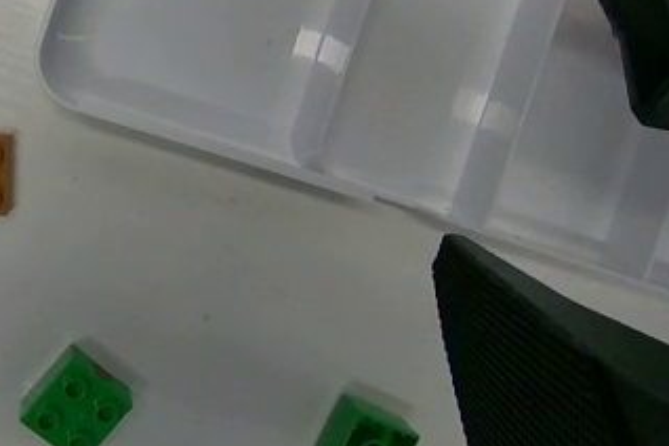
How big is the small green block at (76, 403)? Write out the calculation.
Physical span ≈ 3.4 cm
Edges: (46, 440), (104, 371)
Span in pixels = √((104 − 46)² + (440 − 371)²) = 90 px
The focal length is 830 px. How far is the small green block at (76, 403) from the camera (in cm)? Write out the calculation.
Depth = focal length × physical span / span in pixels = 830 × 3.4 / 90 = 31.4 cm
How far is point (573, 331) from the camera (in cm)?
9.8
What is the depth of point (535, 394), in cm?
10.2
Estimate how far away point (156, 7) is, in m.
0.33
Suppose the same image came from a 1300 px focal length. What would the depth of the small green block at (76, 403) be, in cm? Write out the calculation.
Depth = focal length × physical span / span in pixels = 1300 × 3.4 / 90 = 49.1 cm
